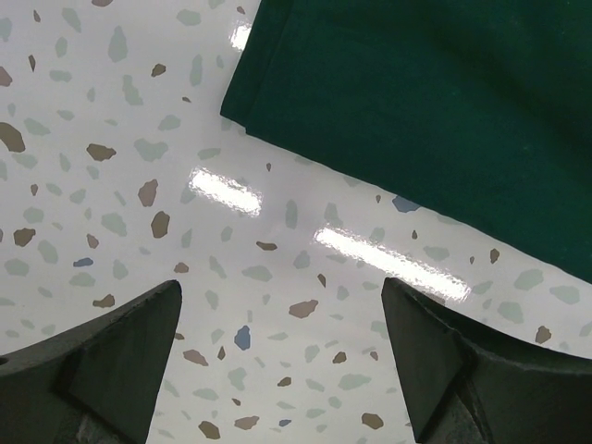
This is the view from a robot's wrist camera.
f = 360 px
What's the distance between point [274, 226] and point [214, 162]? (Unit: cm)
It comes to 5.7 cm.

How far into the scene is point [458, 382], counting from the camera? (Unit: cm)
Somewhere near 8.1 cm.

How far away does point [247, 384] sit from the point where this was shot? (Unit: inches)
11.1 in, roughly.

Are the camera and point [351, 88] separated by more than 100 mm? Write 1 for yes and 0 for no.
1

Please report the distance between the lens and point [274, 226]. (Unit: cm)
I'd say 24.1 cm.

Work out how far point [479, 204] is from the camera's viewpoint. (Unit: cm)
Depth: 22.2 cm.

